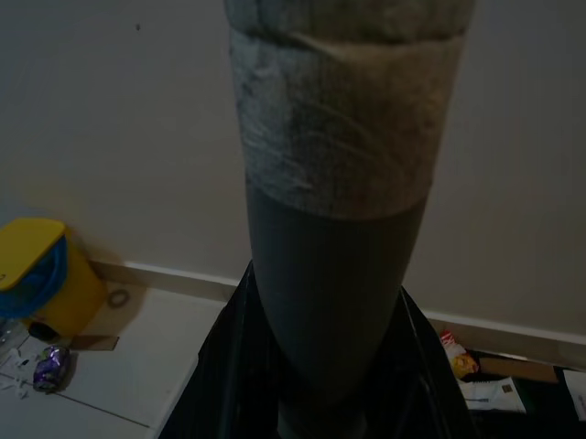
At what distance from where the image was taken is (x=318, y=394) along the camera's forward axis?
0.224 ft

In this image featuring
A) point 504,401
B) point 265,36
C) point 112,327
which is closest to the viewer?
point 265,36

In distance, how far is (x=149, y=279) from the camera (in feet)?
3.48

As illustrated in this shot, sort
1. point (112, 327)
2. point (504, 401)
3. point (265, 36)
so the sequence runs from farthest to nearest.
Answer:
point (112, 327) → point (504, 401) → point (265, 36)

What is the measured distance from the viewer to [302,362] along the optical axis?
6.4 cm

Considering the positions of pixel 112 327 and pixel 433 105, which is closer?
pixel 433 105

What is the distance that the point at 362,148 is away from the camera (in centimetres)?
5.0

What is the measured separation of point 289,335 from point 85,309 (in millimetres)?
1119

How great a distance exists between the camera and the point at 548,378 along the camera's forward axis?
76.4 cm

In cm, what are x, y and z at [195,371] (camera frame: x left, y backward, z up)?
(1.6, -6.0, -2.5)

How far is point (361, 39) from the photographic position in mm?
44

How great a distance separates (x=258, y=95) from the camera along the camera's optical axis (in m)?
0.05

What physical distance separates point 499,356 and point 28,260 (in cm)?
108.5

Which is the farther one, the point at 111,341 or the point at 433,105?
the point at 111,341

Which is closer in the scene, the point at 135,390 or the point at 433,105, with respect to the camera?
the point at 433,105

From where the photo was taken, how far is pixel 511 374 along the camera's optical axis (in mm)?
775

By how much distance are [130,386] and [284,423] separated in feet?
3.11

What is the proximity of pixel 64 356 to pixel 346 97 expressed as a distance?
1.13 m

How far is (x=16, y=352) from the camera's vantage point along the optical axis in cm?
97.1

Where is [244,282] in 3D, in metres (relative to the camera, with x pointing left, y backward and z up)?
(0.010, -0.075, -0.013)

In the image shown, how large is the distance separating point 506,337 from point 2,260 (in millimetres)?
1141

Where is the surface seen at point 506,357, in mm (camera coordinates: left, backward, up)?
(-459, -808, -305)

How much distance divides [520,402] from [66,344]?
1.07m
